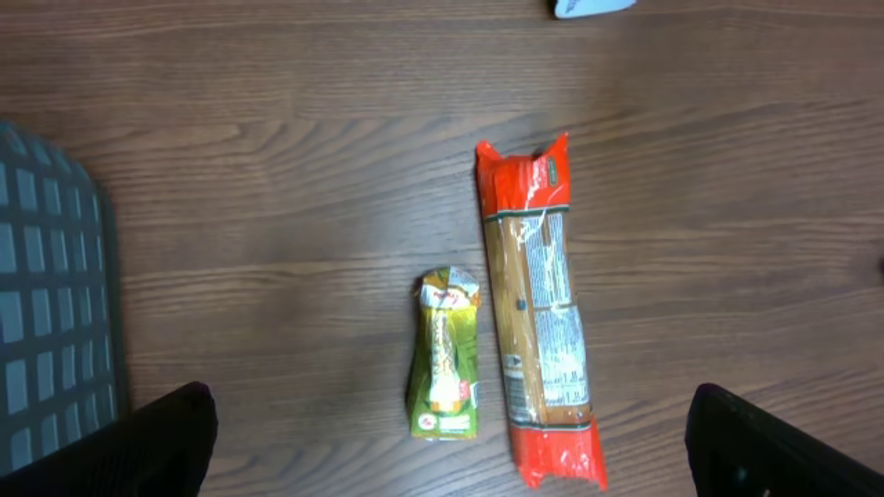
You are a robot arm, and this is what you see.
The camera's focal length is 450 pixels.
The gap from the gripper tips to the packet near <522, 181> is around 29.8 centimeters.
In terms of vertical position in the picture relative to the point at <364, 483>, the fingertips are further up.
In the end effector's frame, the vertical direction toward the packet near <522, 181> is down.
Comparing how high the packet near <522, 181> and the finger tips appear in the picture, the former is higher.
